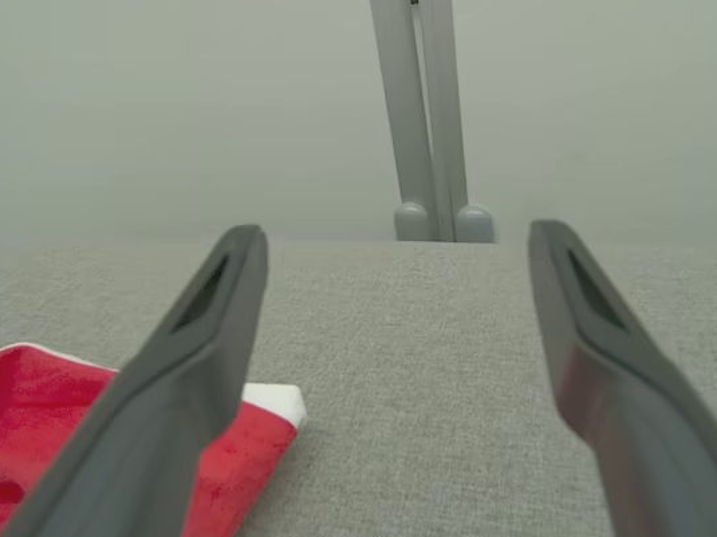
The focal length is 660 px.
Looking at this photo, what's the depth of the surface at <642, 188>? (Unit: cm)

roughly 61.3 centimeters

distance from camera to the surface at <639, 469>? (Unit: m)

roughly 0.071 meters

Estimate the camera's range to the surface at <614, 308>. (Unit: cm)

roughly 8.8 centimeters

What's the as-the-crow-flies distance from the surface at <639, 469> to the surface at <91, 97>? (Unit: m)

roughly 0.802 meters

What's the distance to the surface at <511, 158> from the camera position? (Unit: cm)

roughly 64.0 centimeters

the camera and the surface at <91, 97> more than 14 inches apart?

yep

